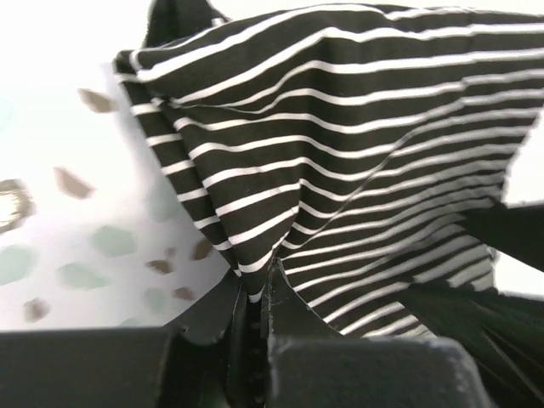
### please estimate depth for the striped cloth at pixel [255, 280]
10.8 cm

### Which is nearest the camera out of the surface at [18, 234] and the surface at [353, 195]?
the surface at [18, 234]

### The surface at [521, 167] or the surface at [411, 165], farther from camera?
the surface at [521, 167]

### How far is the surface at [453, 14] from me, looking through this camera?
14.2 cm

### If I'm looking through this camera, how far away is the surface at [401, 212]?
17.4 cm

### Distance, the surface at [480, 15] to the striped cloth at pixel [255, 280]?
15.5 cm

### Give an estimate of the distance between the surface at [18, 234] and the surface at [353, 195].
13.0 cm

